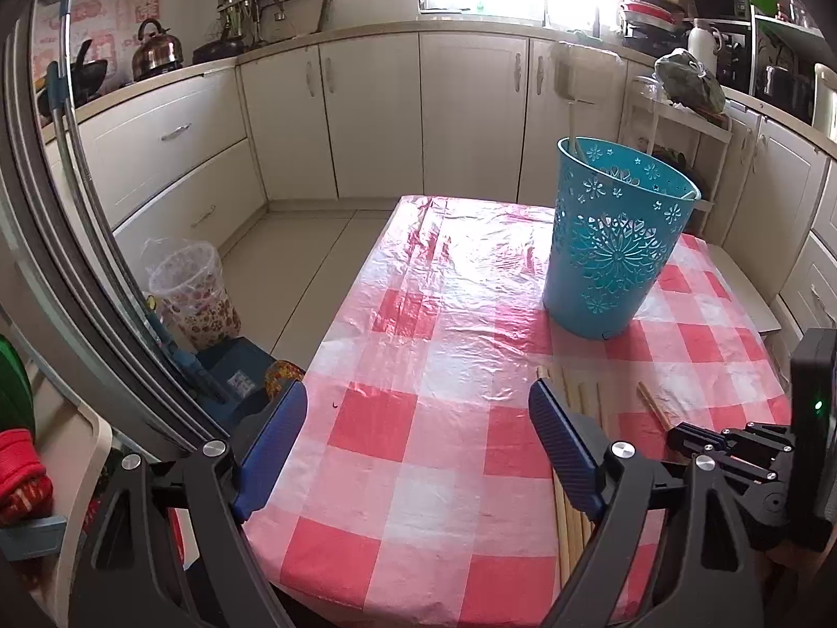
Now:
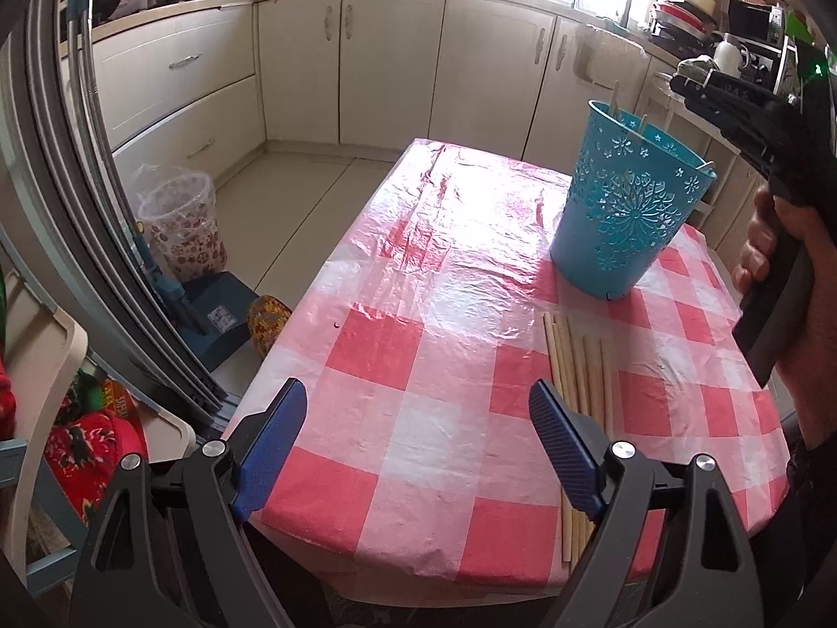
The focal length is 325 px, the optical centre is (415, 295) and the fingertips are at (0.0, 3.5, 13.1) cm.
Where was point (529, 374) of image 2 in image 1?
[522, 433]
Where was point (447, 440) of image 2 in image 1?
[443, 505]
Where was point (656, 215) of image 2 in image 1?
[639, 253]
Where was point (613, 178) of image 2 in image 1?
[590, 223]
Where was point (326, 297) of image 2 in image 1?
[324, 379]
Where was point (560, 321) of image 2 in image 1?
[554, 373]
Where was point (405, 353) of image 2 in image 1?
[401, 426]
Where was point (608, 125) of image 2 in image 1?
[578, 169]
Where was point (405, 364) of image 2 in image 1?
[401, 437]
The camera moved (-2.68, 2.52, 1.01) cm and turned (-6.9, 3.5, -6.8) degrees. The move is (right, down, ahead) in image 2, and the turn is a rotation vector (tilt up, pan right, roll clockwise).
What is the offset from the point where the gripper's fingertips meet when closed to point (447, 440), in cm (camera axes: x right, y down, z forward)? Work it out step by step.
Same point in image 1: (443, 505)
Lens distortion: significant, but it mostly cancels in the depth
Corrected for the turn = (443, 505) rotated by (6.9, -3.5, 6.8) degrees = (401, 454)
Disparity in x = 401 - 447 = -46 px
Pixels from centre = 401 - 415 = -14 px
Depth = (focal length × move right - pixels from centre × move ahead) / disparity = (325 × (-2.68) - (-14) × 1.01) / (-46) = (-871 - (-14.14)) / (-46) = -856.86 / (-46) = 18.6 cm
Right of the camera ≈ 2.0 cm
Down from the camera ≈ 8.9 cm
From the fingertips = (right, down, depth) - fingertips = (2.0, 8.9, 18.6) - (0.0, 3.5, 13.1) = (2.0, 5.4, 5.5) cm
Between the fingers? no
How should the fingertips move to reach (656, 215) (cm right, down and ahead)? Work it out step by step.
Same point in image 1: (639, 253)
Lens distortion: too large to triangulate
Depth ≈ 19.2 cm
Right of the camera ≈ 18.3 cm
Down from the camera ≈ -6.1 cm
From the fingertips = (right, down, depth) - fingertips = (18.3, -6.1, 19.2) - (0.0, 3.5, 13.1) = (18.3, -9.6, 6.1) cm
Between the fingers? no
